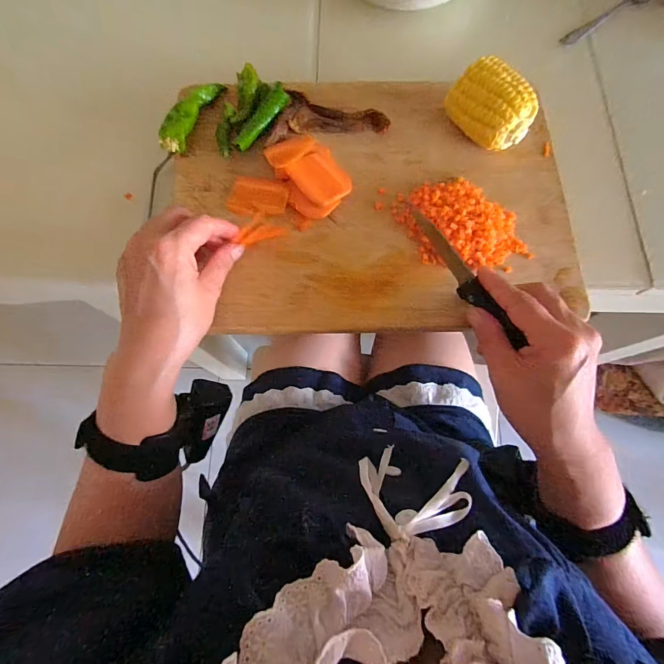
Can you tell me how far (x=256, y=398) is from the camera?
0.509 metres

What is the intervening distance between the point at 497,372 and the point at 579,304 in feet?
0.349

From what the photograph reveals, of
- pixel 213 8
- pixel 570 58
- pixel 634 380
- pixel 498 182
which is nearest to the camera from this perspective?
pixel 498 182

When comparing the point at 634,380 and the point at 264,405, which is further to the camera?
the point at 634,380

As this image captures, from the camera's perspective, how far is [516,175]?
1.104 ft

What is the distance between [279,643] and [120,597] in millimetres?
167

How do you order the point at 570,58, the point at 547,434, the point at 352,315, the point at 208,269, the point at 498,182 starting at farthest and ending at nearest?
the point at 570,58 → the point at 498,182 → the point at 352,315 → the point at 208,269 → the point at 547,434

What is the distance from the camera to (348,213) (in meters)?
0.320

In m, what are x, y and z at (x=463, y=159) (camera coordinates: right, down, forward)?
(0.121, -0.159, 0.340)

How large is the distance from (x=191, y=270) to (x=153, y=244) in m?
0.028

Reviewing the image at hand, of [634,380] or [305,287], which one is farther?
[634,380]

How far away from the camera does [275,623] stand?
6.61 inches

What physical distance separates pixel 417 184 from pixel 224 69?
2.456 feet

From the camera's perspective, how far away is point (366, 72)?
1.634 ft

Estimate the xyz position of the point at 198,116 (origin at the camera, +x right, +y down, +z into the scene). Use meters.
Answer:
(-0.123, -0.198, 0.338)

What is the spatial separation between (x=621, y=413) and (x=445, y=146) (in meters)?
1.072

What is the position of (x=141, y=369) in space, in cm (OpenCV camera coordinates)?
(-12.5, 2.4, 24.1)

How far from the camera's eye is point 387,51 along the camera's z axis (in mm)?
481

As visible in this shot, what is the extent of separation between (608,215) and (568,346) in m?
0.226

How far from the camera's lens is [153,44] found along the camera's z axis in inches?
28.15

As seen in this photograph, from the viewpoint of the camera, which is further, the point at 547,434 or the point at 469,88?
the point at 469,88

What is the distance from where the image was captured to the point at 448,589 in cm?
18.8

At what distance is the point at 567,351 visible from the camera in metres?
0.222
